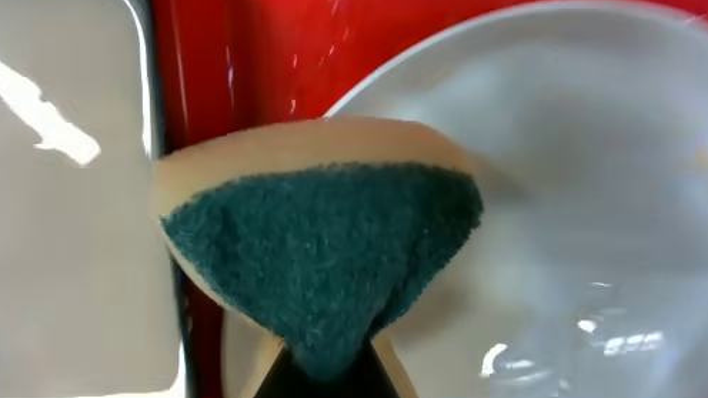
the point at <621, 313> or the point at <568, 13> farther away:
the point at <621, 313>
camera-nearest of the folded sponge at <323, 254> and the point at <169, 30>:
the folded sponge at <323, 254>
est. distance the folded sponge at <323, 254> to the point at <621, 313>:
13 cm
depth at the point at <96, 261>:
12 cm
